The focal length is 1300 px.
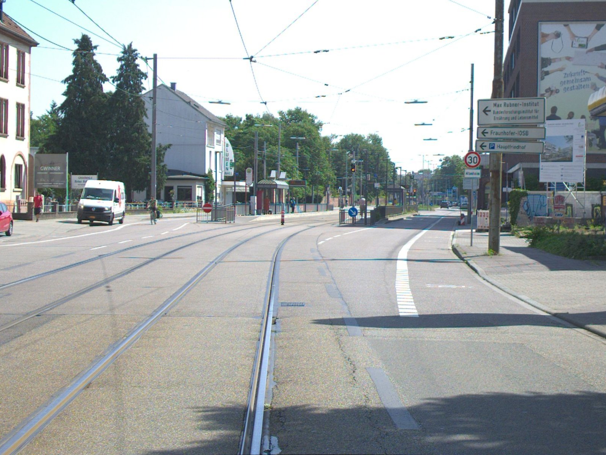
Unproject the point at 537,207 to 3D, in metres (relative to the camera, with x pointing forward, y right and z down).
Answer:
(66.78, 12.10, -0.99)

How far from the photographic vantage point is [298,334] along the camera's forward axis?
1445 cm

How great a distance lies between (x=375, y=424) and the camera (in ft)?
28.8

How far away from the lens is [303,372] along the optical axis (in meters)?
11.3

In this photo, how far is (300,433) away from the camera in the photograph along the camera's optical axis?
8.44 m

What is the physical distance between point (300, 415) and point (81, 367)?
305cm

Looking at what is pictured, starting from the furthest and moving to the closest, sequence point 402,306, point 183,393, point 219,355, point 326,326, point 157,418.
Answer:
point 402,306, point 326,326, point 219,355, point 183,393, point 157,418

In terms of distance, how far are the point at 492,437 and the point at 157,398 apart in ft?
8.85

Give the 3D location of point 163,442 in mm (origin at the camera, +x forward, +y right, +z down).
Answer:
(7981, -856, 1311)

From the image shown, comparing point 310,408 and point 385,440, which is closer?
point 385,440

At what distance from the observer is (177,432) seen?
834 centimetres

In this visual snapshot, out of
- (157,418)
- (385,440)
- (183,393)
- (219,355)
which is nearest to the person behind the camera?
(385,440)

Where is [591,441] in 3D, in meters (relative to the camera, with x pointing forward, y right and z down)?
(8.30, 1.84, 1.36)

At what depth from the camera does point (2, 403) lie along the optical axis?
9.30 meters

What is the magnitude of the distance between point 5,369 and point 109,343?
214cm

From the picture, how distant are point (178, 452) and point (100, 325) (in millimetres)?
7416

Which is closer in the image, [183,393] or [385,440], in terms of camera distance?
[385,440]

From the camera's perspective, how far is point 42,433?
844 centimetres

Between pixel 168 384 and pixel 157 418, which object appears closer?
pixel 157 418

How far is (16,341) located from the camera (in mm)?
13347

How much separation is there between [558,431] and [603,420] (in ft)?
2.07

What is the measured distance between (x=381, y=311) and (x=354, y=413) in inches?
326

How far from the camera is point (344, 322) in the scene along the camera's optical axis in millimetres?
15970
